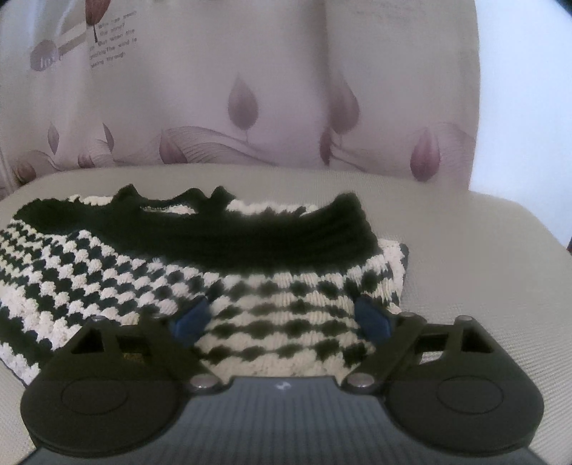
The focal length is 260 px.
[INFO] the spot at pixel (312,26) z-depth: 28.8 cm.
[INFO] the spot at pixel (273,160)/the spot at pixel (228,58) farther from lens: The spot at pixel (273,160).
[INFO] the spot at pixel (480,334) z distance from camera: 6.9 cm.
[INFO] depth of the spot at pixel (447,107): 30.7 cm.
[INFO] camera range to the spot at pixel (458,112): 30.9 cm.
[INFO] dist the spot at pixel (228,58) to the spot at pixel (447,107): 34.1 cm.
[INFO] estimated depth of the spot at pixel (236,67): 34.2 cm.
